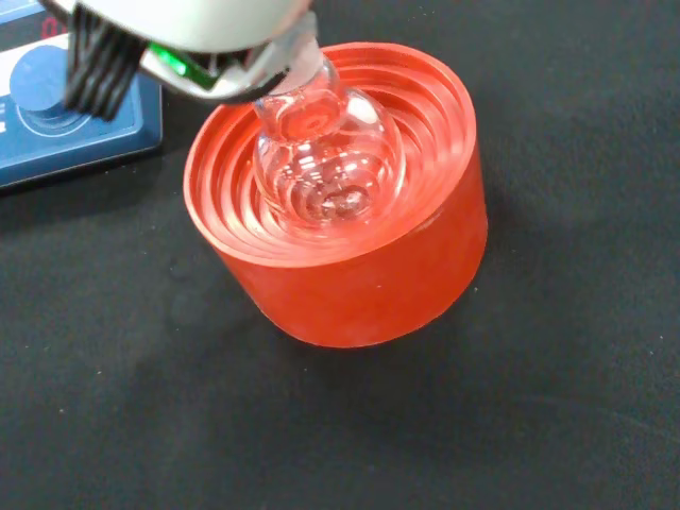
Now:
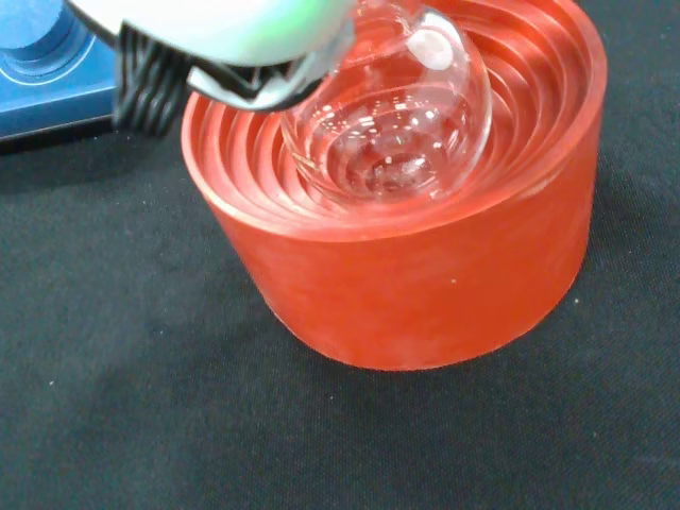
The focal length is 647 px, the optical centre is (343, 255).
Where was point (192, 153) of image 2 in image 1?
[192, 200]
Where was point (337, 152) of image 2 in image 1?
[297, 192]
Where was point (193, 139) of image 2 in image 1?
[192, 189]
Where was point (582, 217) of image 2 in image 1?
[473, 232]
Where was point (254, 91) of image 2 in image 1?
moved
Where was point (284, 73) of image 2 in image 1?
moved
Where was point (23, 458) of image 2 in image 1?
[86, 428]
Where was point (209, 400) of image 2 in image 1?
[218, 377]
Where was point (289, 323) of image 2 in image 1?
[272, 318]
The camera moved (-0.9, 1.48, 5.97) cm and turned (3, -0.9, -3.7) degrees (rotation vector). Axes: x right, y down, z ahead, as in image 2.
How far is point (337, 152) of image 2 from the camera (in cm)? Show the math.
Same point in image 1: (297, 192)
Lens distortion: small
Corrected for the turn = (297, 192) rotated by (-3, 0.9, 3.7) degrees = (310, 224)
Shift in y = 224 - 152 = 72 px
Pixels from centre = 224 - 255 = -31 px
Depth = (focal length * move down - pixels from centre * move ahead) / shift = (647 * 1.48 - (-31) * 5.97) / 72 = (957.56 - (-185.07)) / 72 = 1142.63 / 72 = 15.9 cm
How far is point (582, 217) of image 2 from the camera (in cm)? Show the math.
Same point in image 1: (473, 232)
Lens distortion: small
Corrected for the turn = (473, 232) rotated by (-3, 0.9, 3.7) degrees = (484, 275)
Shift in x = 484 - 582 = -98 px
Pixels from centre = 484 - 343 = 141 px
Depth = (focal length * move right - pixels from centre * move ahead) / shift = (647 * (-0.9) - 141 * 5.97) / (-98) = (-582.3 - 841.77) / (-98) = -1424.07 / (-98) = 14.5 cm
